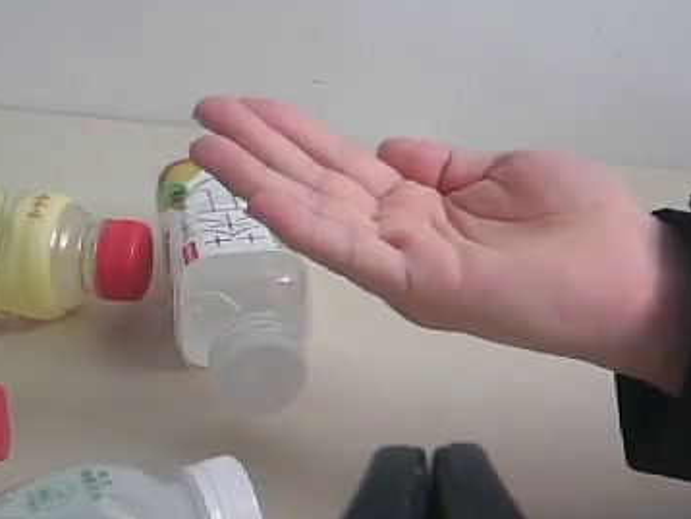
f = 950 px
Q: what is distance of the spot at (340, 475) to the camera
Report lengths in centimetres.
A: Roughly 39.9 centimetres from the viewpoint.
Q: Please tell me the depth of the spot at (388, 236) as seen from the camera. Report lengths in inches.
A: That's 11.1 inches.
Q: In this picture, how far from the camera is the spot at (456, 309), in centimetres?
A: Close to 27.3 centimetres.
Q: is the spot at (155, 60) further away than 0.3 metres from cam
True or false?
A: True
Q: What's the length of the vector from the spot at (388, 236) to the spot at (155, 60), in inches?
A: Roughly 18.0 inches in a straight line.
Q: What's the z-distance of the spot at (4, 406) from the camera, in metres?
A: Roughly 0.379 metres.
